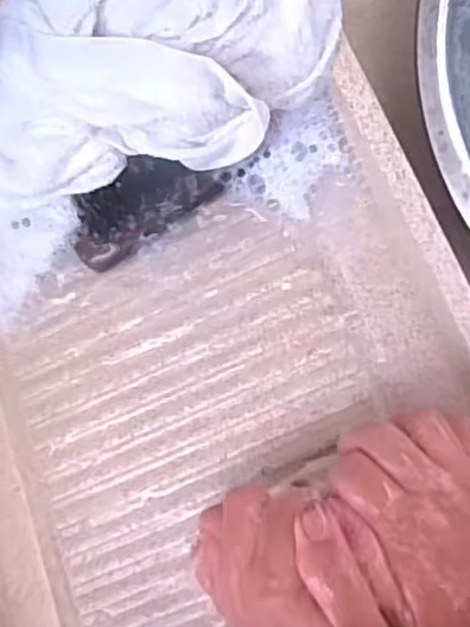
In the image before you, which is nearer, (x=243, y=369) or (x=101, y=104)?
(x=101, y=104)

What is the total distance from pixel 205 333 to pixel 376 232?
121 mm

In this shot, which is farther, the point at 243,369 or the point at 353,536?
the point at 243,369

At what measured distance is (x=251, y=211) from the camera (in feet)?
1.491

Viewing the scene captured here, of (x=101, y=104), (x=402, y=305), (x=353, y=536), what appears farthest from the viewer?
(x=402, y=305)

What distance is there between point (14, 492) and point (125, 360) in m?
0.106

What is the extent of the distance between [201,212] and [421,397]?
172 mm

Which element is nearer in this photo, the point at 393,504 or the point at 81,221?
the point at 393,504

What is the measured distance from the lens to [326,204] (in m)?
0.447

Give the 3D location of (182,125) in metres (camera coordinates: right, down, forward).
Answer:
(-0.029, -0.105, 0.395)

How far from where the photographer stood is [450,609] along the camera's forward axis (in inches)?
13.48

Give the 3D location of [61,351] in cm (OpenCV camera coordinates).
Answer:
(-11.2, 2.4, 46.8)

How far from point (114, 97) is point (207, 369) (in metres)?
0.172

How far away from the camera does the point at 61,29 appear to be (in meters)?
0.366

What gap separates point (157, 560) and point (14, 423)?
0.415 feet

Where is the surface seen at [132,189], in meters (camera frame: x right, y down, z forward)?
(-0.064, -0.078, 0.448)

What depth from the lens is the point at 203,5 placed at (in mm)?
360

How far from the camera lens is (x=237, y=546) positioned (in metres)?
0.367

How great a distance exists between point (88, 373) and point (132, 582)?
12.5cm

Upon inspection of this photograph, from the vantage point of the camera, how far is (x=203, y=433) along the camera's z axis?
44.5 cm

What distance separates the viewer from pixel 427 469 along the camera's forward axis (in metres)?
0.359

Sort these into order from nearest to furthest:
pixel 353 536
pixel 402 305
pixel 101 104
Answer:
pixel 353 536
pixel 101 104
pixel 402 305

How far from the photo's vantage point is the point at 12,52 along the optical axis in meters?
0.398
